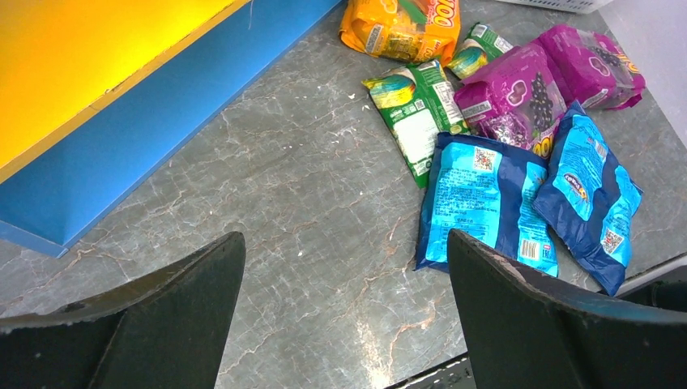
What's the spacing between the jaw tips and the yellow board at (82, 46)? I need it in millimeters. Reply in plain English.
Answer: The gap between the jaw tips and the yellow board at (82, 46) is about 259 mm.
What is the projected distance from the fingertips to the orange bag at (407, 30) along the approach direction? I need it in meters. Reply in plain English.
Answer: Looking down the gripper's axis, the fingertips are behind the orange bag at (407, 30) by 0.39 m.
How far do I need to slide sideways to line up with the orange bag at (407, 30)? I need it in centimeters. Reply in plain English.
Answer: In the left-right direction, the orange bag at (407, 30) is displaced from the claw by 8 cm right.
